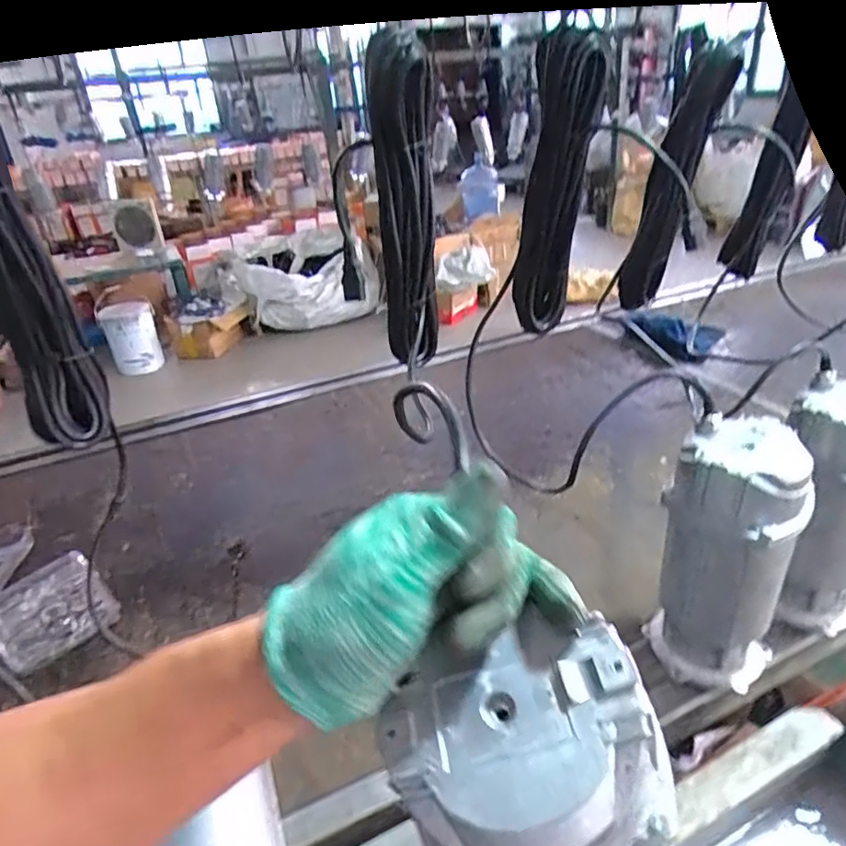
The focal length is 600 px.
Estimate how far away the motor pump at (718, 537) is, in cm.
67.5
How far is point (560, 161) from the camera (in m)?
0.70
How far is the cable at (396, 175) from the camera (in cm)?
64.0
